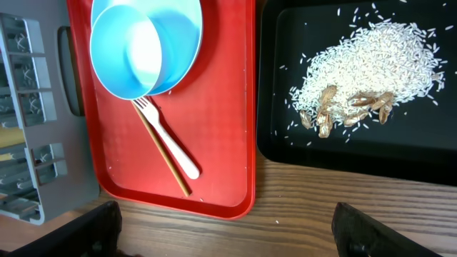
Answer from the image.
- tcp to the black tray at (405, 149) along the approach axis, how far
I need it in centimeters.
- 15.4 cm.
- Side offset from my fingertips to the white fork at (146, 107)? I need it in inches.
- Left by 4.9 in.
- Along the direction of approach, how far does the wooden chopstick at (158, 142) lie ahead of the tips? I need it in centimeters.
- 25.4 cm.
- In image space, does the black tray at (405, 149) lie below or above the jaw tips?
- Above.
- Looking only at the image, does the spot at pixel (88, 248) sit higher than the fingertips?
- No.
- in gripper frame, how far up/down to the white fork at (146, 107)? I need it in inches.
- Down by 1.9 in.
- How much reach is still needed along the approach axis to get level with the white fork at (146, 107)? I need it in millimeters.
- 268 mm.
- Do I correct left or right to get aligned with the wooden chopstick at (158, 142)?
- Left.
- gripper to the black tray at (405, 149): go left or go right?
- Right.
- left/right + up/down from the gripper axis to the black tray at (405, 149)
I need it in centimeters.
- Right by 19.9 cm, down by 5.8 cm.
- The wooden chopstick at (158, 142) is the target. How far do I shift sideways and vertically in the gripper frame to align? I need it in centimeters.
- Left by 11.1 cm, down by 10.3 cm.
